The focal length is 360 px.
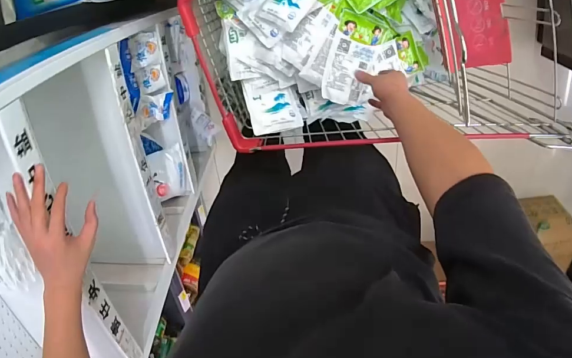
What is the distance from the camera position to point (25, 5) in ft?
2.011

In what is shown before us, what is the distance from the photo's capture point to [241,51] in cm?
73.5

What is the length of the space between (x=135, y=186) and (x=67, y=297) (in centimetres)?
39.9

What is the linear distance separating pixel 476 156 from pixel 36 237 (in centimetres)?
55.9

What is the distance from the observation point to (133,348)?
24.62 inches

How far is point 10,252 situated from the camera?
0.423m

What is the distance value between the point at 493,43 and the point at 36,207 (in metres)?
0.842

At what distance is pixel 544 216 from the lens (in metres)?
1.460

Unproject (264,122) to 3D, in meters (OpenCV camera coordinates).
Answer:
(-0.047, -0.121, 0.774)

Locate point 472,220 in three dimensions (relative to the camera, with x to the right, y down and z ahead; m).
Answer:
(0.179, 0.039, 0.312)

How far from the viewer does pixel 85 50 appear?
0.539 meters

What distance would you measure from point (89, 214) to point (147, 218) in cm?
38.3

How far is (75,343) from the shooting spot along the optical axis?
402 mm

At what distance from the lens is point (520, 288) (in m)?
0.222

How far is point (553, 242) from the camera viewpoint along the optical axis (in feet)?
4.575

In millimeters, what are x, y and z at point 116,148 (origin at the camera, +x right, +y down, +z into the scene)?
(-371, -68, 734)
